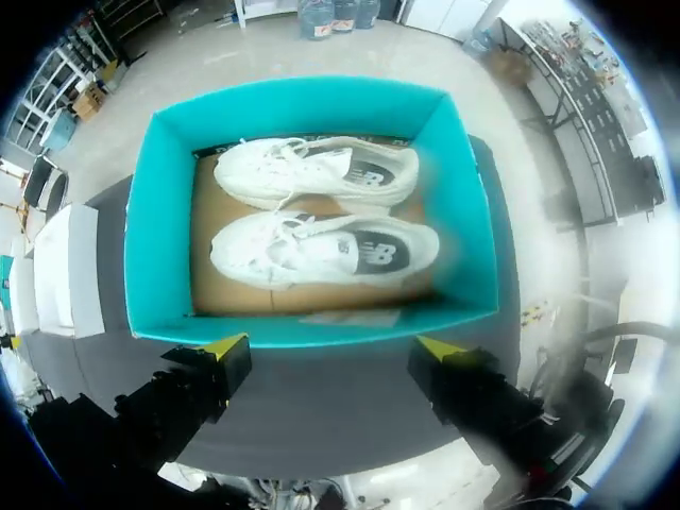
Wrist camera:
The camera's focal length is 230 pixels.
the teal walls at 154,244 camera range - 230 millimetres.
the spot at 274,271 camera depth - 249 millimetres.
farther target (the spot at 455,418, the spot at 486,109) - The spot at 486,109.
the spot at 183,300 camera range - 285 millimetres.
